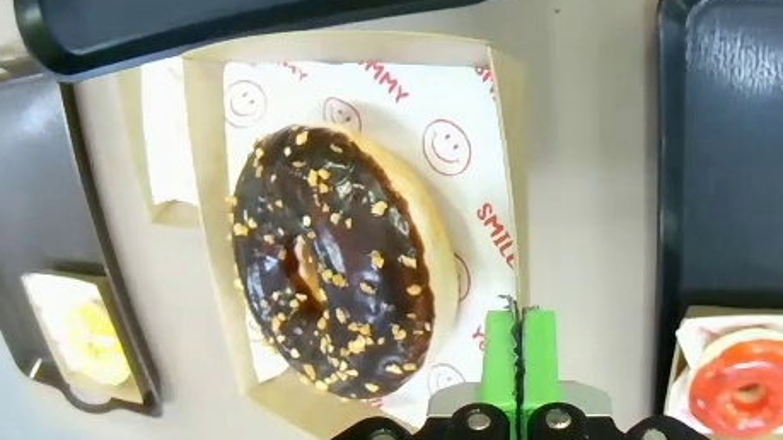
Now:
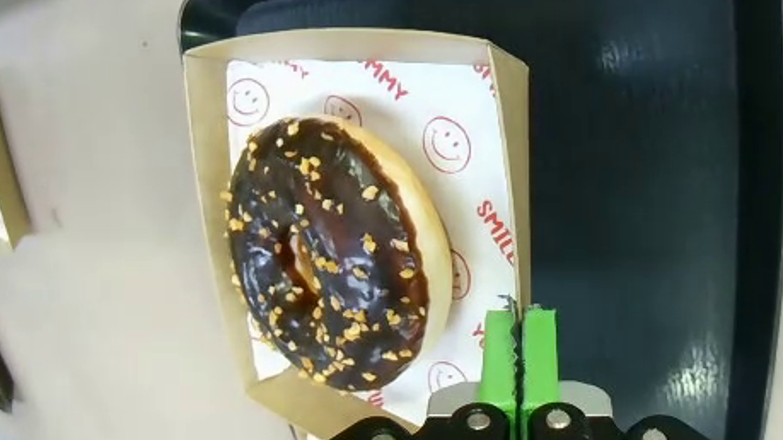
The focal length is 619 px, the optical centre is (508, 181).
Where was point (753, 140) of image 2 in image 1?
out of view
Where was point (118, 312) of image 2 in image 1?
hidden
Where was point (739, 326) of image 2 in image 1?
out of view
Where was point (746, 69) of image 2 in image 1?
out of view
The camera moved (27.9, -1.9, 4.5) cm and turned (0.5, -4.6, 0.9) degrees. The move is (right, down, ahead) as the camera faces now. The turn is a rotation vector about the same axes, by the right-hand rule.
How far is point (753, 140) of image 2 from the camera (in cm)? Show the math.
In image 1: out of view, so can't triangulate
Depth ≈ 25.4 cm
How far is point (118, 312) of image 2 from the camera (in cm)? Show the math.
In image 1: hidden, so can't triangulate
Depth ≈ 41.9 cm
